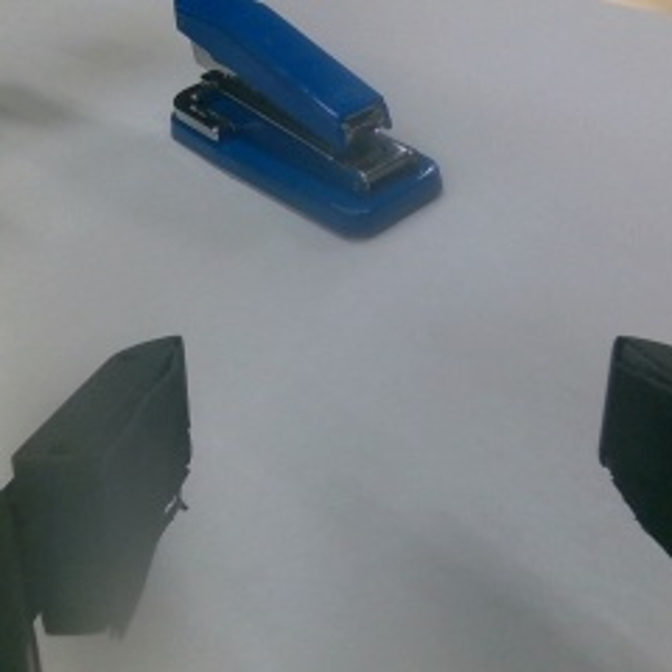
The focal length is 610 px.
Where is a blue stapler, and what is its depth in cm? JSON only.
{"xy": [281, 116], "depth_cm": 23.8}
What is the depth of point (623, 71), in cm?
29.1
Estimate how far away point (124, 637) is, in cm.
13.1
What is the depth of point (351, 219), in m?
0.213
